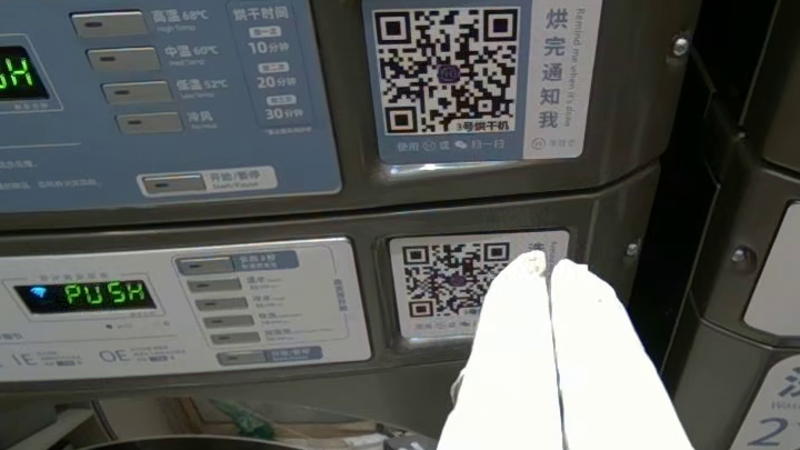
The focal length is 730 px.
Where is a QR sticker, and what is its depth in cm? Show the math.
Position in the image: (448, 49)
Edge pixels: (378, 72), (518, 69)
Span in pixels = sqrt((518 - 378)**2 + (72 - 69)**2) = 140 px
True span ~ 6.1 cm
Depth = focal length * true span / span in pixels = 730 * 6.1 / 140 = 31.8 cm
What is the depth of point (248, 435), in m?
0.54
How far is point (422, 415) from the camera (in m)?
0.52
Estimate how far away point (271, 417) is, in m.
0.52
